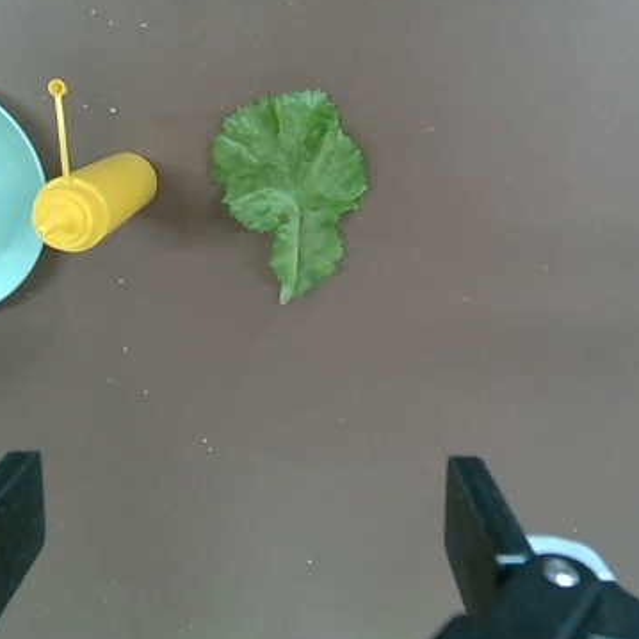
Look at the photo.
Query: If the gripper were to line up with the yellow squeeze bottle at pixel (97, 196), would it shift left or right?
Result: My answer: left.
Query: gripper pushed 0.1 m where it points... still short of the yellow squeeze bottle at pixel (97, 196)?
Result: Yes.
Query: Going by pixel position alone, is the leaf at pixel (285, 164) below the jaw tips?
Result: No.
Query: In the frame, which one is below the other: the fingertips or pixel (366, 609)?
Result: Pixel (366, 609) appears below the fingertips in the frame.
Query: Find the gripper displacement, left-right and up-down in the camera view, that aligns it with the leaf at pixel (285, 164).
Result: About 0.006 m to the right and 0.060 m up.
